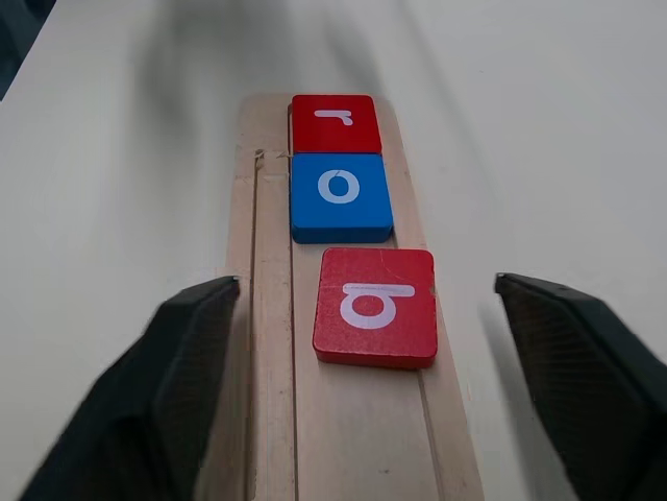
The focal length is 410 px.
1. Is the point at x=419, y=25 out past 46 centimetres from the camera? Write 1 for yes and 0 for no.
0
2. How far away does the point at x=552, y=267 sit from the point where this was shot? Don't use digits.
Thirteen centimetres.
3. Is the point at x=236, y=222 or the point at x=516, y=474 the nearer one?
The point at x=516, y=474.
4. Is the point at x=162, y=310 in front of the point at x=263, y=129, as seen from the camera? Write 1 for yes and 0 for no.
1
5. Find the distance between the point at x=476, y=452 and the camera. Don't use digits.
Ten centimetres.
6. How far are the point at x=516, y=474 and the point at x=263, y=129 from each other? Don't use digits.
Twelve centimetres.
